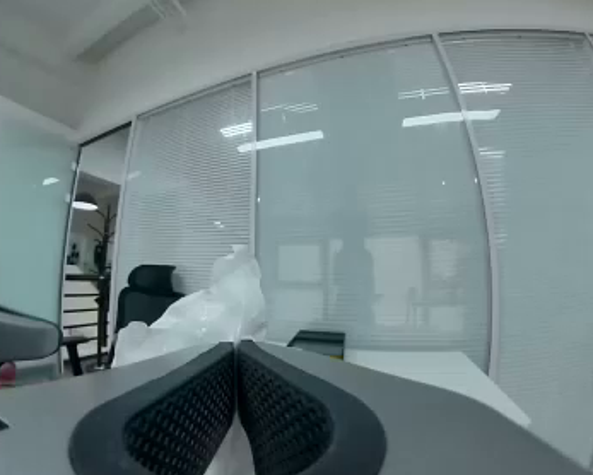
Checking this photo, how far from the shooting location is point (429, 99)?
3.623 ft

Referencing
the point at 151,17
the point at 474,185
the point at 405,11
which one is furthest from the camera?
the point at 151,17

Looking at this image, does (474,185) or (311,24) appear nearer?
(474,185)

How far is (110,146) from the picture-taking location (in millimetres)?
1801

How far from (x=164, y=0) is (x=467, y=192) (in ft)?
8.506

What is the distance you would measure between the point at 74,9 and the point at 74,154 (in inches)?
57.50

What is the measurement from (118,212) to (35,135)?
1208mm

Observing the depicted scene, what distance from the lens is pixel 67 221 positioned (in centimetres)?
178.6

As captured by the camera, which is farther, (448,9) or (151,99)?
(151,99)

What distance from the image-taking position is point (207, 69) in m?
1.485

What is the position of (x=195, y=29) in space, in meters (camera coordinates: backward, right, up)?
(-1.582, -0.753, 1.672)

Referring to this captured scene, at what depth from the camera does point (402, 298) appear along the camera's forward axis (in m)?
1.064

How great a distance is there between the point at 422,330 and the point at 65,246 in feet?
8.768

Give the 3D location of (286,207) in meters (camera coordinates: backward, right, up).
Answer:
(-1.250, -0.048, 0.144)

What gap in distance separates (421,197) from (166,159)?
149.1 centimetres

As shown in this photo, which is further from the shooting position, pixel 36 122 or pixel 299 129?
pixel 36 122

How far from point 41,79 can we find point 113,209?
61.52 inches

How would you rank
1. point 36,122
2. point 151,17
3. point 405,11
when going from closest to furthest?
1. point 405,11
2. point 36,122
3. point 151,17

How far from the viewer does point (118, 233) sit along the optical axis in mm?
1544

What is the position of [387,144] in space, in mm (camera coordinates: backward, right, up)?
(-1146, 429, 421)

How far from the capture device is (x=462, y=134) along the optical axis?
1051 mm

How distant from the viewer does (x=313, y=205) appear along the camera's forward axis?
1.215 m

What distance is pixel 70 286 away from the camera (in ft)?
5.902
